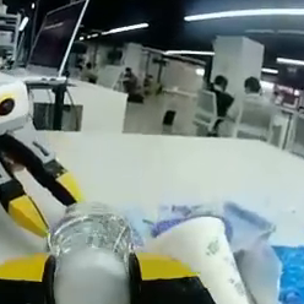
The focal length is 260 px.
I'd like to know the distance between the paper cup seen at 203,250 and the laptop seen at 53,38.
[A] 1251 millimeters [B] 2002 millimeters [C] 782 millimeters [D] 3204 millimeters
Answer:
C
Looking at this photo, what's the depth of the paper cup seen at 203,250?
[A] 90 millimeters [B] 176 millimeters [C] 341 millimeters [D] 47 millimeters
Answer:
B
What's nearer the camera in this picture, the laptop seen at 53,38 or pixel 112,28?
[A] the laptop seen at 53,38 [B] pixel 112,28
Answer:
A
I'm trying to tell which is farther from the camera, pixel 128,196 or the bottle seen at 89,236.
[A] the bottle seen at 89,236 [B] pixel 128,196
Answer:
B
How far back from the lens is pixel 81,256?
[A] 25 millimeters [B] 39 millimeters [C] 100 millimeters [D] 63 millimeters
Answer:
C
